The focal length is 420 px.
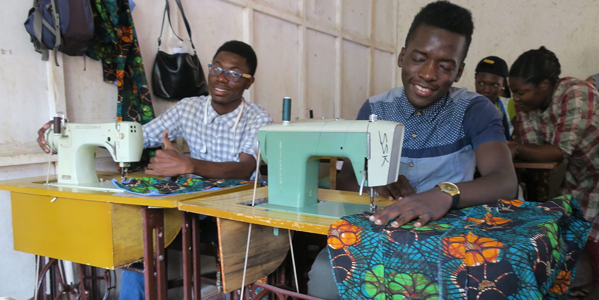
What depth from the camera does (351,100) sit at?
17.0 feet

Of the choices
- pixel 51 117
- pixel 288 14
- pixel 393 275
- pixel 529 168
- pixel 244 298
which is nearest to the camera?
pixel 393 275

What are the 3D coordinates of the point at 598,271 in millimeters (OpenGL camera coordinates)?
(1819, -737, -2551)

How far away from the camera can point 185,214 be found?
65.1 inches

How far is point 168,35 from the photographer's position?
287cm

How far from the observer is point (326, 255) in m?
1.40

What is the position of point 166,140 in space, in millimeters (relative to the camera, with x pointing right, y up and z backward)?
(-655, 48, -2070)

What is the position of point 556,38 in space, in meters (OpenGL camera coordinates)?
(3.07, 1.33, -5.01)

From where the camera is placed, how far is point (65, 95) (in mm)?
2324

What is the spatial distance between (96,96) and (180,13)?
0.87 m

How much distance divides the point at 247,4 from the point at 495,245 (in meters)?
3.03

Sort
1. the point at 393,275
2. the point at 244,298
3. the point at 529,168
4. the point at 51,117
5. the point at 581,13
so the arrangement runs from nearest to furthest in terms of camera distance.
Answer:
the point at 393,275 < the point at 244,298 < the point at 51,117 < the point at 529,168 < the point at 581,13

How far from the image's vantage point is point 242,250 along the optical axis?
4.85 ft

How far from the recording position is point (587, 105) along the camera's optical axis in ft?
8.17

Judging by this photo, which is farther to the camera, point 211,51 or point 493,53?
point 493,53

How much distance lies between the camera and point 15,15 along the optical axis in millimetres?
2117

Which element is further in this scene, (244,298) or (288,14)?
(288,14)

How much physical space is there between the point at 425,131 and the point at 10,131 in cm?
202

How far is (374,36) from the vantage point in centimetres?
559

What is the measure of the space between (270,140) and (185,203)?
0.38 metres

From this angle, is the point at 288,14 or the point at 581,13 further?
the point at 581,13

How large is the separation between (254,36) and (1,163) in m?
2.17

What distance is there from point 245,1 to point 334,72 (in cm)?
162
